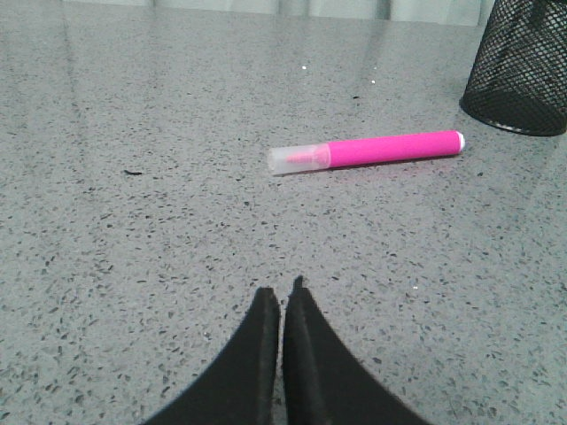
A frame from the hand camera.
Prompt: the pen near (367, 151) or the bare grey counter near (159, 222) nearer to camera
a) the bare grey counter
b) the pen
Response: a

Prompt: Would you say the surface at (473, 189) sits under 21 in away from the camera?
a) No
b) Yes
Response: b

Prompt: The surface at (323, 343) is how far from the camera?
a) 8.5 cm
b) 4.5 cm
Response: a

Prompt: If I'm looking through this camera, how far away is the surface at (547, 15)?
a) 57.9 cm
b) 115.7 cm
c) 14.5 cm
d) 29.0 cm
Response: d

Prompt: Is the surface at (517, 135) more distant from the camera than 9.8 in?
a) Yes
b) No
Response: a

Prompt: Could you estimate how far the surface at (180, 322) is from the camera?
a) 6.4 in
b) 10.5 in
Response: a

